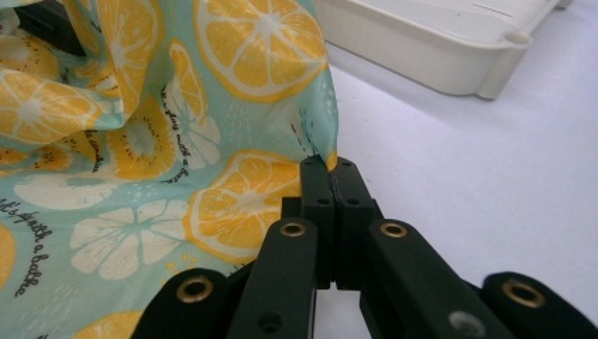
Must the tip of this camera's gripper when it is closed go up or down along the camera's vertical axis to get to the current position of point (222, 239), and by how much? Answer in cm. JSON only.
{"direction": "down", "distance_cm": 1.8}

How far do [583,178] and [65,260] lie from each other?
0.238 metres

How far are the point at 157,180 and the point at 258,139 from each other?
0.189ft

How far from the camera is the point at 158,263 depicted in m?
0.112

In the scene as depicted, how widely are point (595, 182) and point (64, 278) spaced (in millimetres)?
240

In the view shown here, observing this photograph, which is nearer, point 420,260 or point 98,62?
point 420,260

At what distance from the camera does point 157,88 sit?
0.526 feet

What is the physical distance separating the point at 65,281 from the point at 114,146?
3.16 inches

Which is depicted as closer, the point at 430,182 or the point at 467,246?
the point at 467,246

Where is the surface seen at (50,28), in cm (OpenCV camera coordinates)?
(-15.9, -9.0, 19.5)

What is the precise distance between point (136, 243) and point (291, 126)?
0.077 meters

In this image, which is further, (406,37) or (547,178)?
(406,37)

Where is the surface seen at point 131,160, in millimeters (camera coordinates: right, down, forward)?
(-88, -5, 162)

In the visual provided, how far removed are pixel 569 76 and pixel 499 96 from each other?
5.8cm

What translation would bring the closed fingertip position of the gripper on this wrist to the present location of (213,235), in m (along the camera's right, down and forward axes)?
(-0.042, 0.017, 0.008)

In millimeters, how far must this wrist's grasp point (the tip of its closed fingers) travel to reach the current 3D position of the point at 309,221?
33

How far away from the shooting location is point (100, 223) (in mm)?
128

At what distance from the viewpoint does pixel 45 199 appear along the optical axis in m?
0.138

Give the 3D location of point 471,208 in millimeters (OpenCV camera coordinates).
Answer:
(84, 18, 147)

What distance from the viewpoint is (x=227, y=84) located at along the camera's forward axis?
0.135m

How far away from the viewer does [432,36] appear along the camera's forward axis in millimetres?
175

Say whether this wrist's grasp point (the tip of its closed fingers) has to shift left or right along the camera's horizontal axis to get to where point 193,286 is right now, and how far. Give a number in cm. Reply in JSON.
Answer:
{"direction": "left", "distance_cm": 2.9}

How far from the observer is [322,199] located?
8.3cm

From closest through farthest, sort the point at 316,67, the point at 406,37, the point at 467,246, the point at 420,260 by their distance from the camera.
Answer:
the point at 420,260, the point at 316,67, the point at 467,246, the point at 406,37

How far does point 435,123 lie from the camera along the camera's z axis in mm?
182

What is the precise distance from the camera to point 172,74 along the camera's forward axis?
6.16 inches

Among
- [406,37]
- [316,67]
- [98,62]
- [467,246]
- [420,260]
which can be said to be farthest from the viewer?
[98,62]
